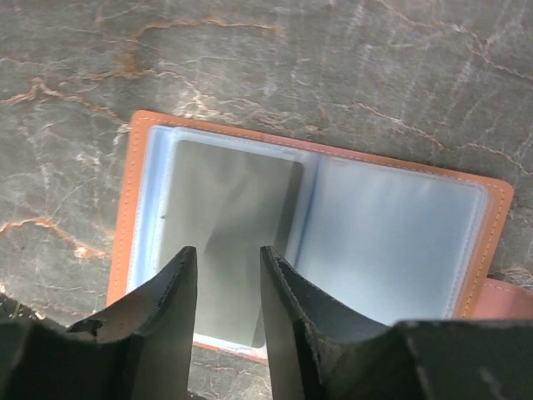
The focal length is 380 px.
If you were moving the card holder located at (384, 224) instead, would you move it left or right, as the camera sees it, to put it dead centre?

Left.

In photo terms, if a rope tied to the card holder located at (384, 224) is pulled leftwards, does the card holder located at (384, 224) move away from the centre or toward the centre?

Toward the centre.

